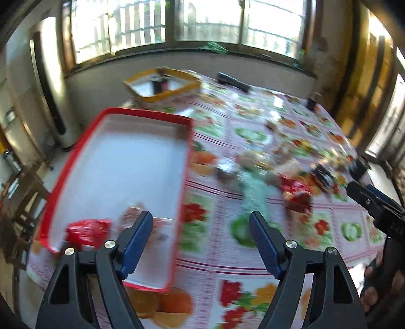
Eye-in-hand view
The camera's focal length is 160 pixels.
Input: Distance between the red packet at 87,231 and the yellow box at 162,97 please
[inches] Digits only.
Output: 13.6
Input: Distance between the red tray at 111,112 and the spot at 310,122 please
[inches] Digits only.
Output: 25.0
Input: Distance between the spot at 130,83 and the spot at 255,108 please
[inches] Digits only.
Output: 18.7
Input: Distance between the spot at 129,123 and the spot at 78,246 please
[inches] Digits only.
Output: 9.9
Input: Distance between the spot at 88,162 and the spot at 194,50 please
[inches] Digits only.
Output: 49.5
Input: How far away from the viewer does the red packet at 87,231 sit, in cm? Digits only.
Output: 13.6
